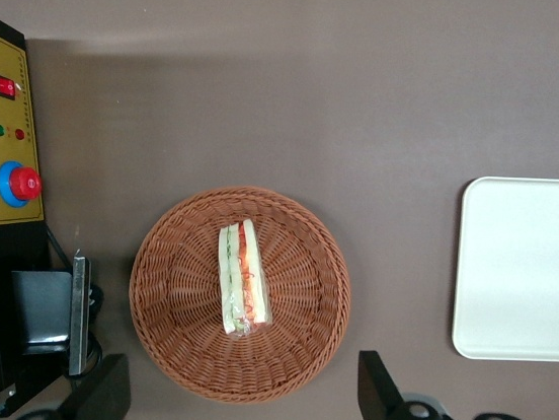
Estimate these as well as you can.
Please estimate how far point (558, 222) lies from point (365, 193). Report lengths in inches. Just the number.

11.1

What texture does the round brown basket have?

A woven, wicker-like texture

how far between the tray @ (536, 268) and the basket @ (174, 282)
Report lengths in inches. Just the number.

20.6

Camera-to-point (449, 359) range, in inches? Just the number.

22.1

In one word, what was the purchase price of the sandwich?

Unknown

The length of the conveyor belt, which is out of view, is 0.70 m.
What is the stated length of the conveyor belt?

0.70 m

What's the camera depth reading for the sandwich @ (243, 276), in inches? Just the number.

18.7

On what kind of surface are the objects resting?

A plain grey, flat surface

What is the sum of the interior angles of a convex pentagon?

The interior angles of a convex pentagon sum to 540 degrees.

